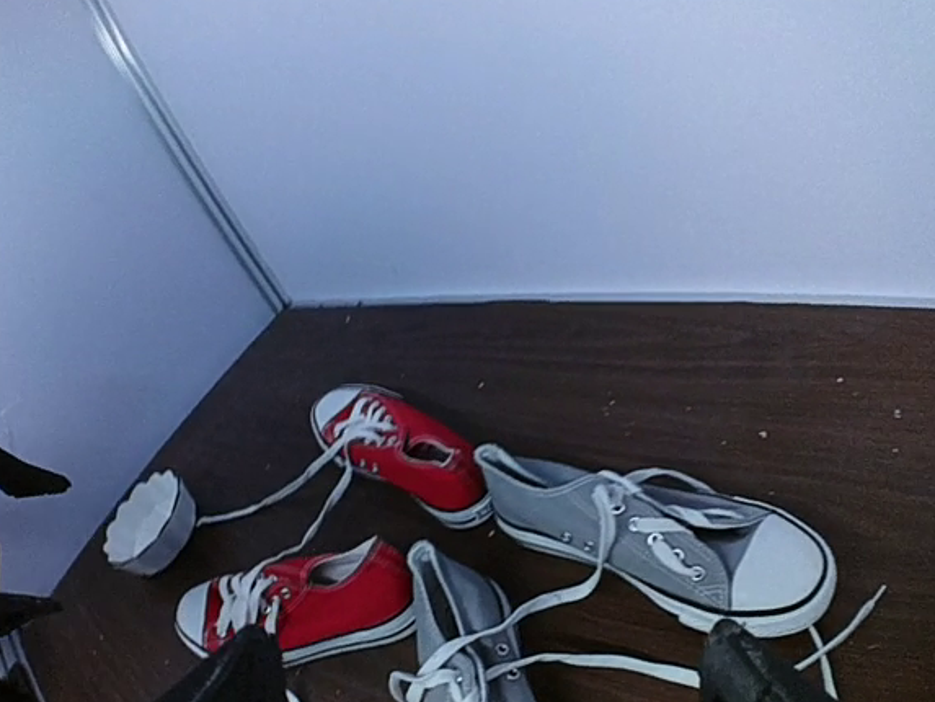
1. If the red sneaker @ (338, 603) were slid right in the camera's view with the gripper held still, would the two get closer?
yes
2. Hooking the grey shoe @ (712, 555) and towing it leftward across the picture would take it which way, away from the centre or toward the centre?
toward the centre
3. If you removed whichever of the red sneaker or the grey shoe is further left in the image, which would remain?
the grey shoe
